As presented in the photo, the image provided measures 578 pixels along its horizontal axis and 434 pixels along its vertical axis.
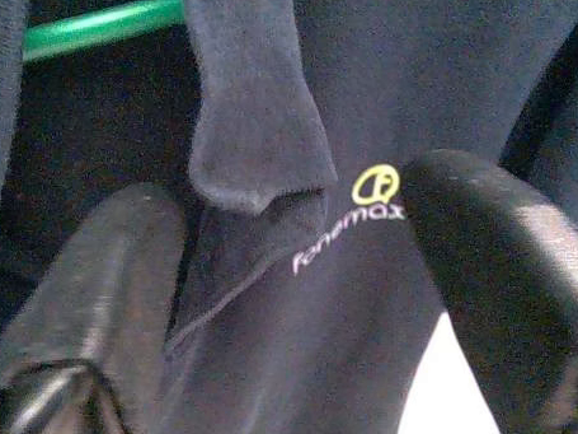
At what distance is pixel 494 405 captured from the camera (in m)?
0.07

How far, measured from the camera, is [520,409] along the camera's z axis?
6.7cm

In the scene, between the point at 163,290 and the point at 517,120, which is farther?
the point at 517,120

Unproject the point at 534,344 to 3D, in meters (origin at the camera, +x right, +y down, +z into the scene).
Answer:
(0.031, 0.016, 0.067)

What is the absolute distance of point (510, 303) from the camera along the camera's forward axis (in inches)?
2.82

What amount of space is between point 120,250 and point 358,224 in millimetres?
193

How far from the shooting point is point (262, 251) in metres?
0.13

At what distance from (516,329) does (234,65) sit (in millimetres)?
62

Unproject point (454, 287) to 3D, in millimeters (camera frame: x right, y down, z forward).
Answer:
(27, 11, 85)

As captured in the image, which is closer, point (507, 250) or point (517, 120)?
point (507, 250)

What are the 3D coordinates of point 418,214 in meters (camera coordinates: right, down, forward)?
(0.024, 0.000, 0.100)

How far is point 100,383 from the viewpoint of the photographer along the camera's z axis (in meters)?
0.06

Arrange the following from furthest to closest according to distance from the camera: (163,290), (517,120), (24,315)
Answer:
(517,120)
(163,290)
(24,315)

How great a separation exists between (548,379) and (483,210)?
25mm

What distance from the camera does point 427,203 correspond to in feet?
0.31

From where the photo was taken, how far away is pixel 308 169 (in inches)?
4.55

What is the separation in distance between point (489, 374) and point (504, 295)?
1.2 cm

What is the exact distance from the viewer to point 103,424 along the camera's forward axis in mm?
60

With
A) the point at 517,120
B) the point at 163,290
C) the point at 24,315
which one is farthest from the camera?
the point at 517,120

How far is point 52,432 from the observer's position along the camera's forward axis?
0.06m

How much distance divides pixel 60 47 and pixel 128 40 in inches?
0.60

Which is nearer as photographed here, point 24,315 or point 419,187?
point 24,315

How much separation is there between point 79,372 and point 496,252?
58 millimetres
